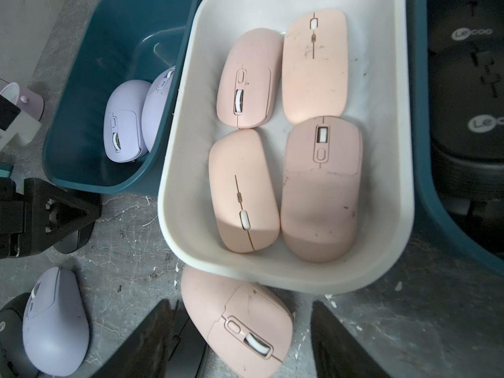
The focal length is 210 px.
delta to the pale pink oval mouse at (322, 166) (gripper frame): 5.6 cm to the right, then 3.3 cm up, then 8.2 cm forward.
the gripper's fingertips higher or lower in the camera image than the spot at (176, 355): Higher.
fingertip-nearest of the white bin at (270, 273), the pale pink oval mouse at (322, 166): The white bin.
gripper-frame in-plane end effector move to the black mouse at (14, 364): 25.3 cm to the left, then 17.8 cm down.
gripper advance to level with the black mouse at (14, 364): 6.3 cm.
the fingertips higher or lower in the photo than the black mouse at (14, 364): Higher.
